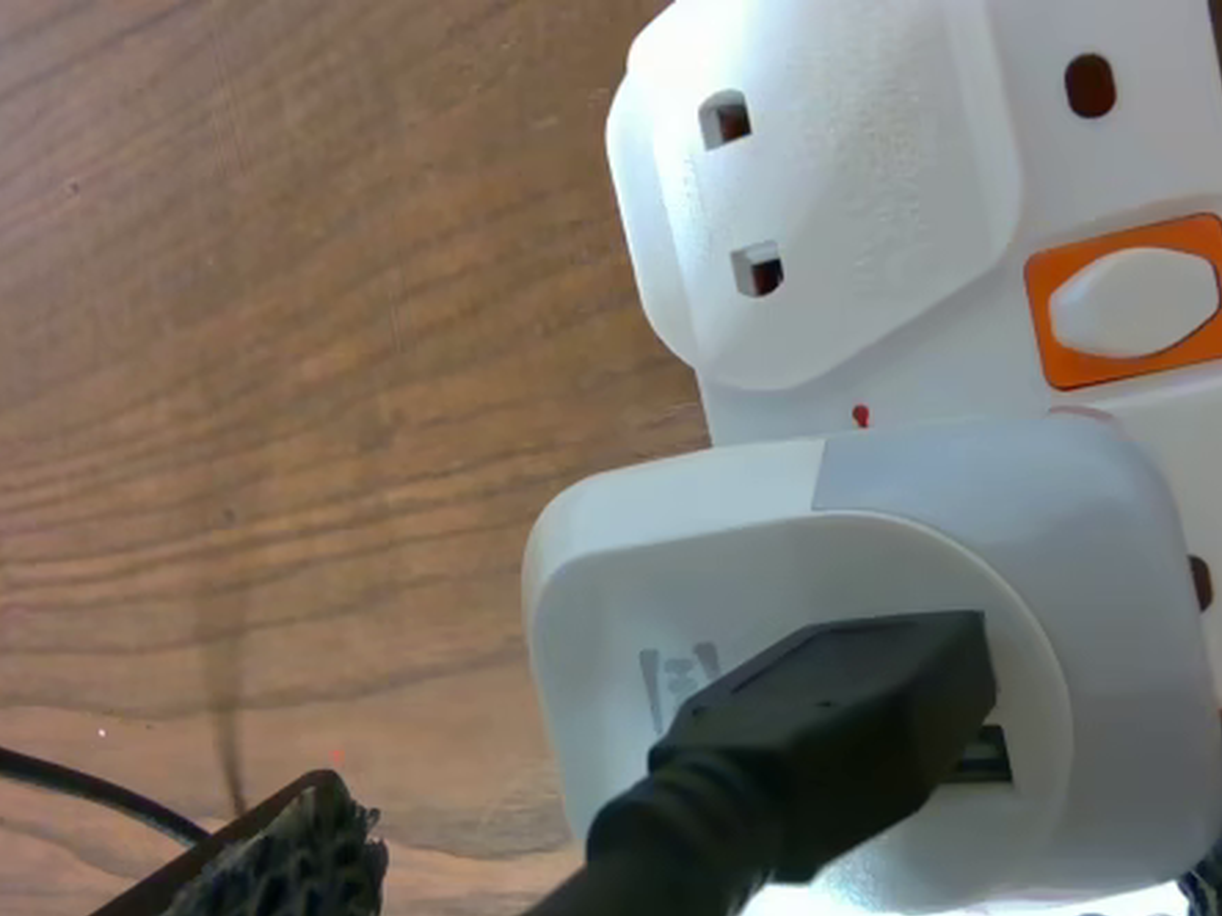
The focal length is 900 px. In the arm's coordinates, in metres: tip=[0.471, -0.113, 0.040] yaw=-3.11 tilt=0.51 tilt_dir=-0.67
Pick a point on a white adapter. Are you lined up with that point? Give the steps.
White adapter: pixel (721, 547)
Spot straight below the gripper: (862, 681)
Offset right in the image ≈ 0.003 m
Offset up in the image ≈ 0.031 m
Image right, in the arm's axes = (cos(yaw), sin(yaw)) = (cos(-3.11), sin(-3.11)) = (-1.000, -0.032)
Image up, in the arm's axes = (-sin(yaw), cos(yaw)) = (0.032, -1.000)
Move = offset right * image right + offset up * image up = 0.003 * (-1.000, -0.032) + 0.031 * (0.032, -1.000) = (-0.002, -0.031) m
Target = tip + move = (0.471, -0.113) + (-0.002, -0.031) = (0.469, -0.144) m
Length of the move = sqrt((-0.002)^2 + (-0.031)^2) = 0.031 m
Lined up (within 0.02 m)? 0.031 >= 0.02, so no
